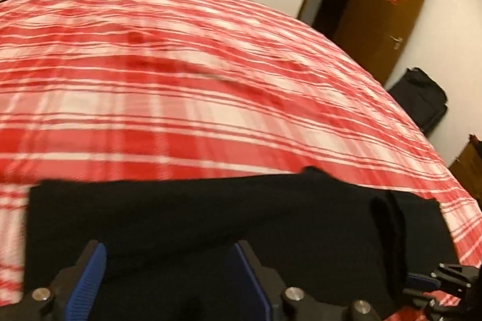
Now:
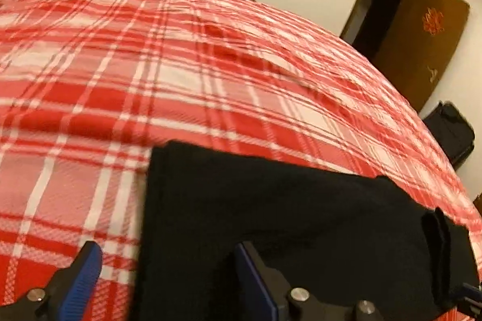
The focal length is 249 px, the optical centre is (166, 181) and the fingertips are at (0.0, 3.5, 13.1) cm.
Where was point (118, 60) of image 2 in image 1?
[26, 96]
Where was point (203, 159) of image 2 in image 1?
[63, 194]
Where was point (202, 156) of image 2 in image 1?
[62, 191]
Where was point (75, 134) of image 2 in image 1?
out of view
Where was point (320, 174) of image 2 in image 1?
[209, 185]
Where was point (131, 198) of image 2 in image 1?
[20, 232]
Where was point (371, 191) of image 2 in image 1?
[289, 190]
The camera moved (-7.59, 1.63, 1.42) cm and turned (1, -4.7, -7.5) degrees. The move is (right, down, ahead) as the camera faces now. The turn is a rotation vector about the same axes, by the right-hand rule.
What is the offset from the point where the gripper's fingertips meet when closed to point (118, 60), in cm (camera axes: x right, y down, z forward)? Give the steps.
Match in image 1: (26, 96)
Lens distortion: too large to triangulate
Estimated depth ≈ 24.1 cm
Right of the camera ≈ -5.2 cm
Down from the camera ≈ -13.0 cm
Offset = (right, down, depth) - fingertips = (-5.2, -13.0, 24.1) - (0.0, 3.5, 13.1) = (-5.2, -16.5, 11.0) cm
Between the fingers? no
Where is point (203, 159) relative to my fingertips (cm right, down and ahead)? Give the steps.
Match in image 1: (63, 194)
Lens distortion: small
With the camera's turn undone = (63, 194) rotated by (-1, 4.7, 7.5) degrees = (85, 186)
Parallax in x = 85 - 203 = -118 px
Pixels from centre = 85 - 166 = -81 px
Depth = (focal length * move right - pixels from centre * move ahead) / parallax = (249 * (-7.59) - (-81) * 1.42) / (-118) = (-1889.91 - (-115.02)) / (-118) = -1774.89 / (-118) = 15.0 cm
Right of the camera = (x - centre x) * depth / focal length = (203 - 166) * 15.0 / 249 = 2.2 cm
Down from the camera = (y - centre y) * depth / focal length = (159 - 181) * 15.0 / 249 = -1.3 cm
Offset = (right, down, depth) - fingertips = (2.2, -1.3, 15.0) - (0.0, 3.5, 13.1) = (2.2, -4.8, 1.9) cm
Between the fingers? no
